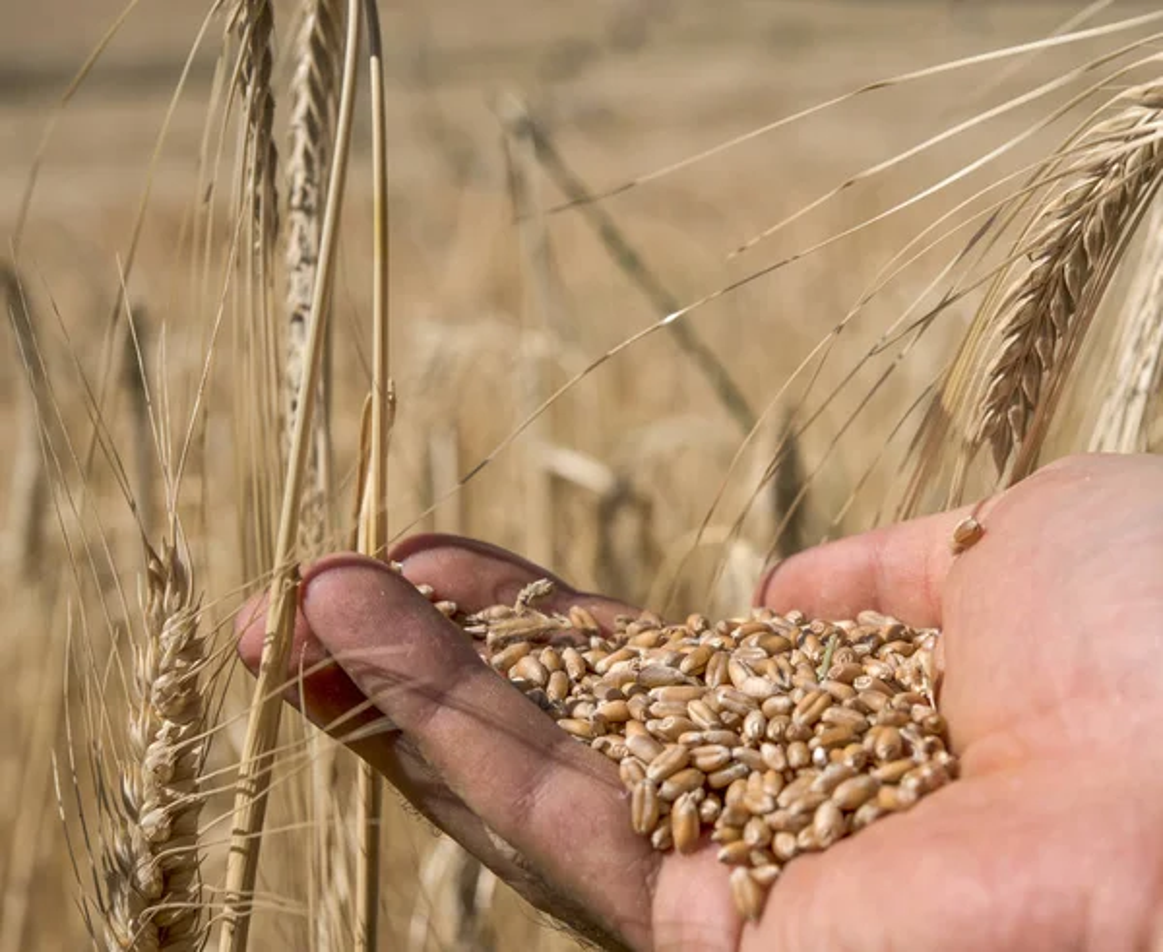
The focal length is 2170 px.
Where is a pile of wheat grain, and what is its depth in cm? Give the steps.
Location: (737, 722)
Endpoints: (423, 590), (954, 772)
Size in pixels = √((954 − 423)² + (772 − 590)²) = 561 px
Actual size ≈ 10.5 cm
Distance = focal length × actual size ÷ size in pixels = 2170 × 10.5 ÷ 561 = 40.6 cm
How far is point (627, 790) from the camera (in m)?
0.391
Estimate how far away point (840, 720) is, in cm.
40.1
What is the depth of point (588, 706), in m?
0.414
